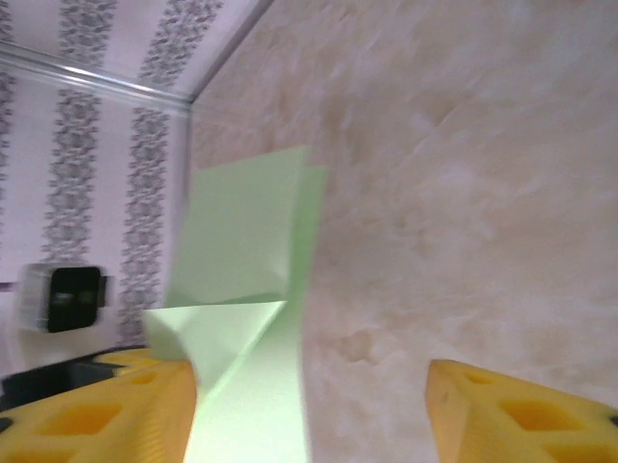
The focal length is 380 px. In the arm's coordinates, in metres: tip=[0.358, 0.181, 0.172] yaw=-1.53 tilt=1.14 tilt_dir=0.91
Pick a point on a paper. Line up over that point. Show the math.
Paper: pixel (230, 317)
Spot straight below the gripper: (605, 339)
Error right in the image ≈ -0.122 m
Error up in the image ≈ 0.011 m
Image right, in the arm's axes = (cos(yaw), sin(yaw)) = (cos(-1.53), sin(-1.53)) = (0.041, -0.999)
Image up, in the arm's axes = (-sin(yaw), cos(yaw)) = (0.999, 0.041)
Move = error right × image right + error up × image up = -0.122 × (0.041, -0.999) + 0.011 × (0.999, 0.041) = (0.006, 0.122) m
New position = tip + move = (0.358, 0.181) + (0.006, 0.122) = (0.364, 0.303) m
Length of the move = √(0.006² + 0.122²) = 0.122 m
Lined up before moving (within 0.02 m)? 0.122 ≥ 0.02, so no
